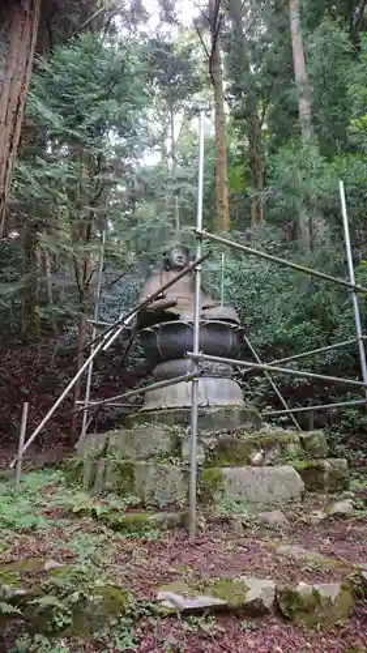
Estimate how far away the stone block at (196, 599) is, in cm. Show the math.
Opposite edges: (156, 600), (226, 601)
Actual size ≈ 34.4 cm
Size in pixels = √((226 - 156)² + (601 - 600)²) = 70 px
Focal length ≈ 500 px
Depth = focal length × actual size / size in pixels = 500 × 34.4 / 70 = 245.7 cm
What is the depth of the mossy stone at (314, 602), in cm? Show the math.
Opposite edges: (275, 604), (352, 604)
Actual size ≈ 39.7 cm
Size in pixels = 352 - 275 = 77 px
Depth = focal length × actual size / size in pixels = 500 × 39.7 / 77 = 257.8 cm
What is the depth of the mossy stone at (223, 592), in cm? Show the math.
Opposite edges: (203, 590), (247, 590)
Actual size ≈ 22.8 cm
Size in pixels = 247 - 203 = 44 px
Depth = focal length × actual size / size in pixels = 500 × 22.8 / 44 = 259.1 cm
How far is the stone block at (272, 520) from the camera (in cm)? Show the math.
Opposite edges: (256, 520), (287, 519)
Actual size ≈ 22.7 cm
Size in pixels = √((287 - 256)² + (520 - 519)²) = 31 px
Depth = focal length × actual size / size in pixels = 500 × 22.7 / 31 = 366.1 cm
